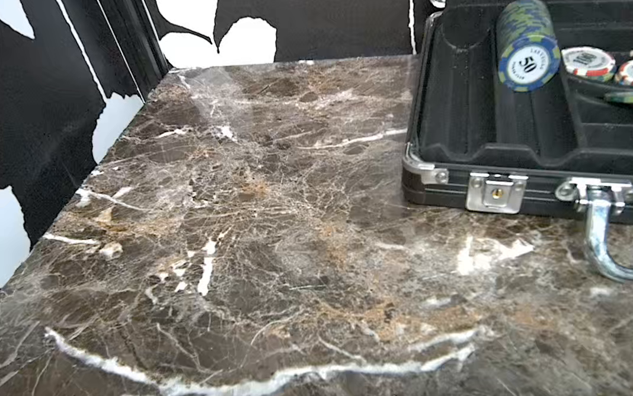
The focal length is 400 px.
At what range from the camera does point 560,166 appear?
0.206 meters

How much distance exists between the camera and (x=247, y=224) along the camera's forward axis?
257 millimetres

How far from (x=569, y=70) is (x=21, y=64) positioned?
0.430m

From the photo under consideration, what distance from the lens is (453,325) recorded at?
0.190 meters

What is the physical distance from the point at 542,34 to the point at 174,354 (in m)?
0.305

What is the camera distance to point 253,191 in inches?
11.05

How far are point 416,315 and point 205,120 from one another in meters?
0.250

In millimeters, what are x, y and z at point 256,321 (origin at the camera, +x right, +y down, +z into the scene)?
(-32, 61, 206)

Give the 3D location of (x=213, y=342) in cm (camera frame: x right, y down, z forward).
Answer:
(-5.3, 7.0, 20.1)

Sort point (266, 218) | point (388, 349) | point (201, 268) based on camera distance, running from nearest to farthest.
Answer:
1. point (388, 349)
2. point (201, 268)
3. point (266, 218)

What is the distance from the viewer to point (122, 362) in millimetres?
199

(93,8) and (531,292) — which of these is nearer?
(531,292)

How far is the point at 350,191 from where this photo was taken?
26.7 cm

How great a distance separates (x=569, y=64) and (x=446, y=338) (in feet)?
0.780

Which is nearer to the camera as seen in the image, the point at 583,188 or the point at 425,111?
the point at 583,188

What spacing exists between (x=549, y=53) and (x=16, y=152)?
408 millimetres

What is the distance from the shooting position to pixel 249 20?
43.2 centimetres

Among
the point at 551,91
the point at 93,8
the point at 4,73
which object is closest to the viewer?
the point at 551,91

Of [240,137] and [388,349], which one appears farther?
[240,137]

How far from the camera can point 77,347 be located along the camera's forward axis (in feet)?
0.689

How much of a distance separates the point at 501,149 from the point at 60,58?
1.236 feet

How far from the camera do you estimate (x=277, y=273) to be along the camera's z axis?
0.227 m

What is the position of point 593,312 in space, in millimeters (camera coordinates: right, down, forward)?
(131, 51, 185)
